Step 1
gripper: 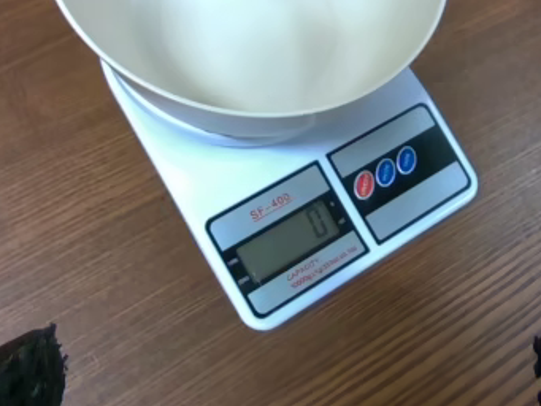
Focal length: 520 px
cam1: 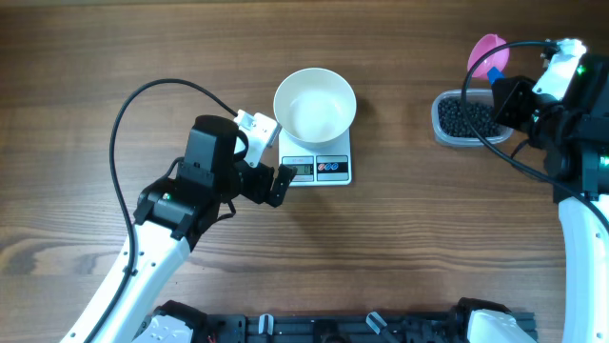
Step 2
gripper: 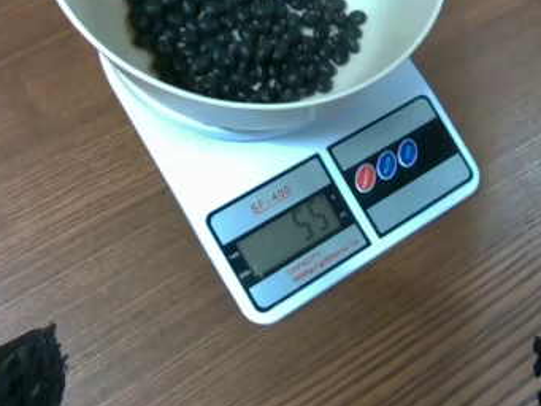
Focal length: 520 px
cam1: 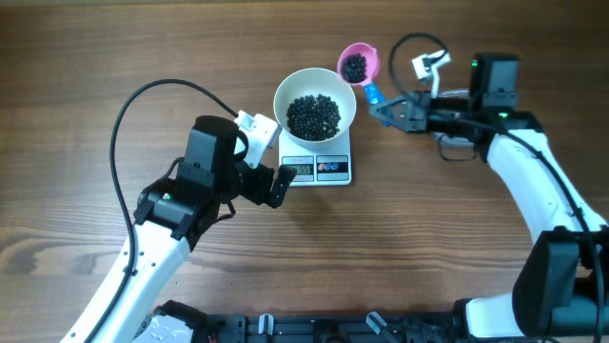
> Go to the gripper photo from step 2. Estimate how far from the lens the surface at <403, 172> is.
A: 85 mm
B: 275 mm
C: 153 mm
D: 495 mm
B: 275 mm
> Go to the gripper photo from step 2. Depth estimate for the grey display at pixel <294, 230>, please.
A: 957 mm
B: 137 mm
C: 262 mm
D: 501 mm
C: 262 mm
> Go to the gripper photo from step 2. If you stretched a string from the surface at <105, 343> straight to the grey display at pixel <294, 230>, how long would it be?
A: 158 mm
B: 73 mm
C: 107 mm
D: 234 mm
C: 107 mm
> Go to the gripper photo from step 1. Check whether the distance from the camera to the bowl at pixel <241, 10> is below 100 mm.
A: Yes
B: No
B: No
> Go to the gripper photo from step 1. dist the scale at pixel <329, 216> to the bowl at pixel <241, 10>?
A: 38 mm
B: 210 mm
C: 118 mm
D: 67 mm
C: 118 mm
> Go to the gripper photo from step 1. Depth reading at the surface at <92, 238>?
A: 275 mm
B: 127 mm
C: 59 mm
A: 275 mm
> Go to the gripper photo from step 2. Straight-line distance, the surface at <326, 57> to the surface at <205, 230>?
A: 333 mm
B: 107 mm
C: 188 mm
B: 107 mm
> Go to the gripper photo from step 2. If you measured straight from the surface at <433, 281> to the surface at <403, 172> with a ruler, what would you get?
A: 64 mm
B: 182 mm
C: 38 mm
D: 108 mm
A: 64 mm
